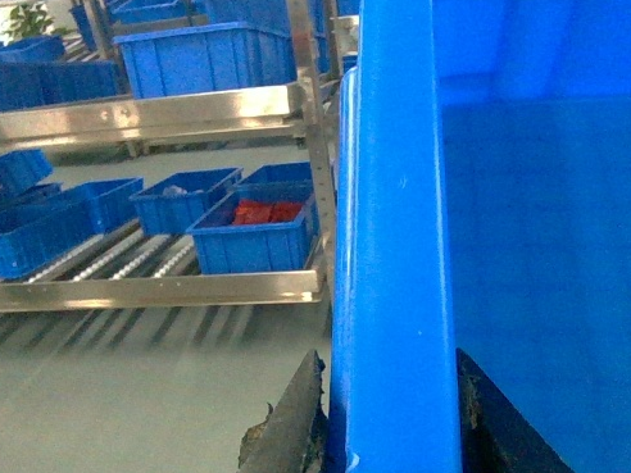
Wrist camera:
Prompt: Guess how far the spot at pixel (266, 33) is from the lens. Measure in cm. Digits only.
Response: 143

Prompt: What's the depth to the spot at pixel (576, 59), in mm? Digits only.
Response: 252

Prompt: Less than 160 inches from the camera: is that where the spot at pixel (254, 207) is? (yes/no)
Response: Yes.

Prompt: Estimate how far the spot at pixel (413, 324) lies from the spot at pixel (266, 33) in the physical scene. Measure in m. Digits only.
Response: 1.48

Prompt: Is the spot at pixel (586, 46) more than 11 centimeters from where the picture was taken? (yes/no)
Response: Yes.

